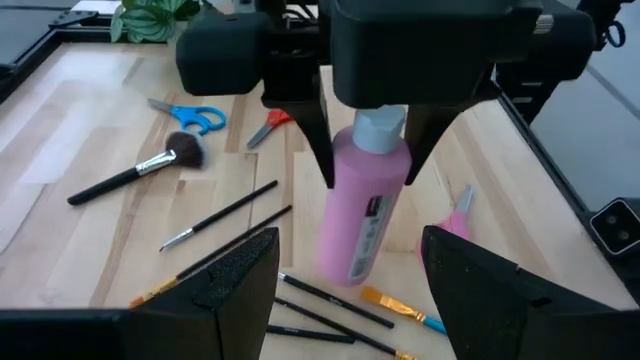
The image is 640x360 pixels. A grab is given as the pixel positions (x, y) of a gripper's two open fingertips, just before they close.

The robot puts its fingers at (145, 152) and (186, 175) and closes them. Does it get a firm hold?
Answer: Yes

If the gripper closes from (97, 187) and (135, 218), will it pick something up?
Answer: No

